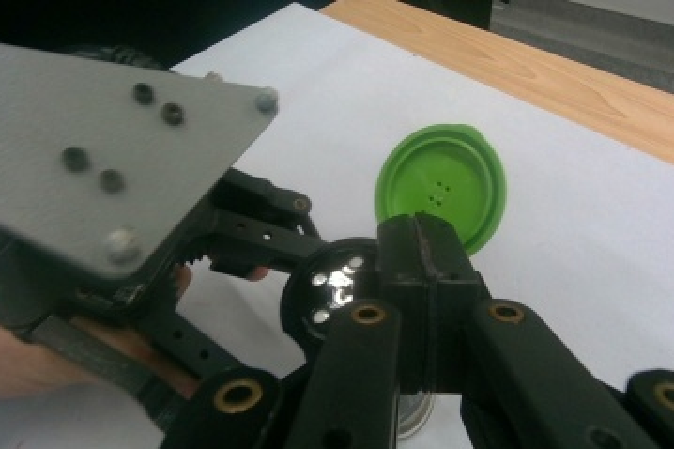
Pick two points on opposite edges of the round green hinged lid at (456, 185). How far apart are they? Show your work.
True size ≈ 3.9 cm
Opposite edges: (385, 162), (506, 202)
Apparent size = √((506 - 385)² + (202 - 162)²) = 127 px
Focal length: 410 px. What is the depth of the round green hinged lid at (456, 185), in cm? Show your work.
Distance = focal length · true size / apparent size = 410 · 3.9 / 127 = 12.6 cm
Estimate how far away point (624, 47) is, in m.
1.360
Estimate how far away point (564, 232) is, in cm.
23.5
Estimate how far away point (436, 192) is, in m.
0.122
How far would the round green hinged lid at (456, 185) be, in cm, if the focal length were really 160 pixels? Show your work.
Distance = focal length · true size / apparent size = 160 · 3.9 / 127 = 4.9 cm
